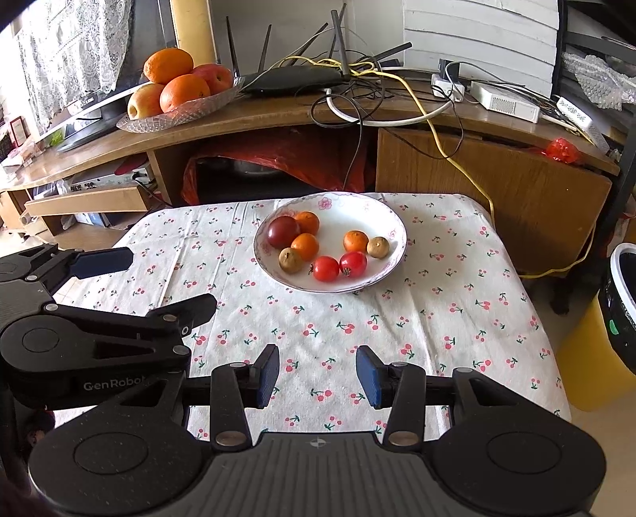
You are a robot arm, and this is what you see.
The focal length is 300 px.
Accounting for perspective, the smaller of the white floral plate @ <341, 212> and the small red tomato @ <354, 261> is the small red tomato.
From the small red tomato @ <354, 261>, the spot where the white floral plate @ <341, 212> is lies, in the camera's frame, 0.7 cm left, 7.4 cm up and 8.8 cm forward.
